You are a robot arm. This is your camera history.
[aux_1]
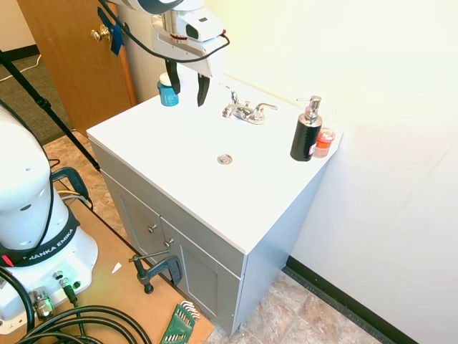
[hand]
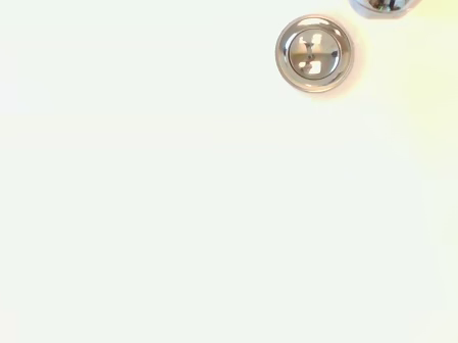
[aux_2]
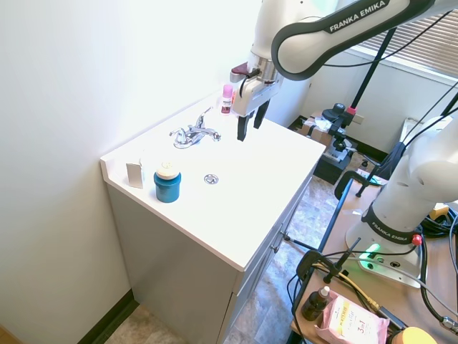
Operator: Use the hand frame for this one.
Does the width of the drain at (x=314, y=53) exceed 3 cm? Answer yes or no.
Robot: Yes
